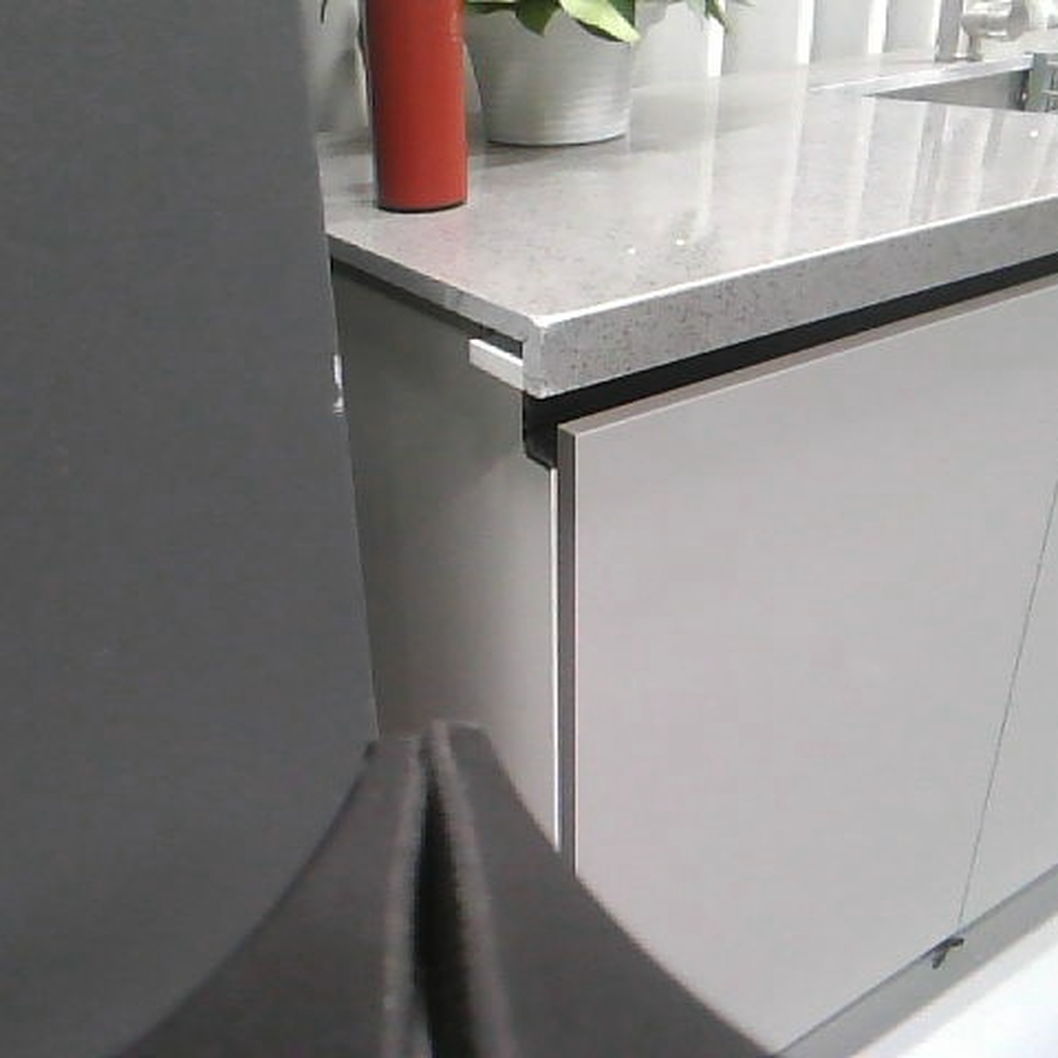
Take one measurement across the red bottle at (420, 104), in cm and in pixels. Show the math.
Actual size ~ 6.9 cm
Endpoints: (371, 106), (463, 103)
Size in pixels = sqrt((463 - 371)**2 + (106 - 103)**2) = 92 px
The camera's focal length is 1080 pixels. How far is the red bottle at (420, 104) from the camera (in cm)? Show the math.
Depth = focal length * actual size / size in pixels = 1080 * 6.9 / 92 = 81.0 cm
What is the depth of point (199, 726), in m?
0.455
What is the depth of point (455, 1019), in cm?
7.6
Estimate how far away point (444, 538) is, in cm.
79.0
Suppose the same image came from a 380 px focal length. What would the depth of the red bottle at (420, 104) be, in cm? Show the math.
Depth = focal length * actual size / size in pixels = 380 * 6.9 / 92 = 28.5 cm
